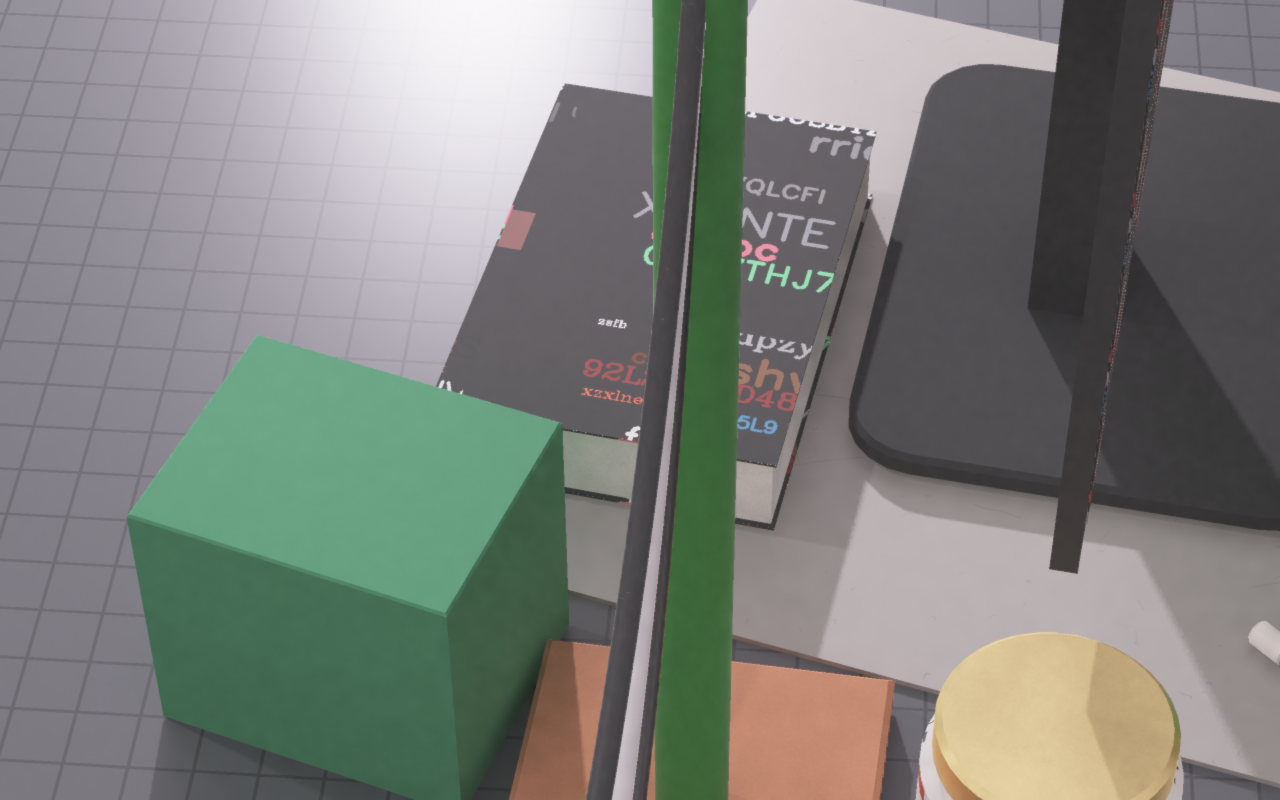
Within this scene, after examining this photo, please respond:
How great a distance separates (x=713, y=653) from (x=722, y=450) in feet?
0.27

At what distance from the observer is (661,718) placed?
88.3 centimetres

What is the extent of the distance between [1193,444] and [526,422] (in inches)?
9.81

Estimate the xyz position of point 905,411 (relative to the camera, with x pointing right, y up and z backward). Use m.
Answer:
(0.092, -0.004, -1.049)

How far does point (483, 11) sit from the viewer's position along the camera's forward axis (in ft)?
4.03

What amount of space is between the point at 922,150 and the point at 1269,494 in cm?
20.7

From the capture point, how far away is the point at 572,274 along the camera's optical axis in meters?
1.07

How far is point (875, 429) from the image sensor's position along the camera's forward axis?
1.04 m

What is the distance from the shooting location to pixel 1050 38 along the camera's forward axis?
1.21 m

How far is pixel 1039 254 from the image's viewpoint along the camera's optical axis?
1.06 metres

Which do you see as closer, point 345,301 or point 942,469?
point 942,469

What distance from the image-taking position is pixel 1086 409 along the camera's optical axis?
79.6 cm

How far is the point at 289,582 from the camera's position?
893 millimetres

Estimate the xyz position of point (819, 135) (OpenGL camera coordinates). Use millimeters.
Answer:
(66, 98, -1119)

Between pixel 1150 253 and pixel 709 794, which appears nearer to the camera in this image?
pixel 709 794

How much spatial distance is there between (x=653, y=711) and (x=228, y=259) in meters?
0.41

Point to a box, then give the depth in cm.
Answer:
[354, 569], 88.7 cm

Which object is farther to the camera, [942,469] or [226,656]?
[942,469]
